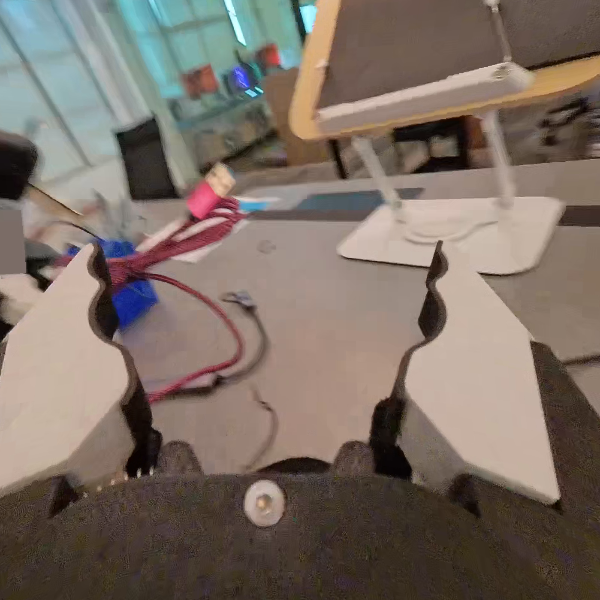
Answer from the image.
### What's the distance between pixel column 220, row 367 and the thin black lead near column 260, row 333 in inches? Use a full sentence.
Measured point to point, pixel column 220, row 367 and the thin black lead near column 260, row 333 are 2.4 inches apart.

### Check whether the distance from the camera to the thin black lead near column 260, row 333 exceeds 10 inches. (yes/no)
yes

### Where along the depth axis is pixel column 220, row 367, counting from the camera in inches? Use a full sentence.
The distance from the camera to pixel column 220, row 367 is 14.1 inches.

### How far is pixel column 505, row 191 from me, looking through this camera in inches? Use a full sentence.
By my estimate, pixel column 505, row 191 is 15.4 inches from the camera.

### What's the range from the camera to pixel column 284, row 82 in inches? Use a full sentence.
The camera sees pixel column 284, row 82 at a depth of 124.0 inches.

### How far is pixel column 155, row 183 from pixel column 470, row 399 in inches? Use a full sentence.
The distance from pixel column 155, row 183 to pixel column 470, row 399 is 71.3 inches.

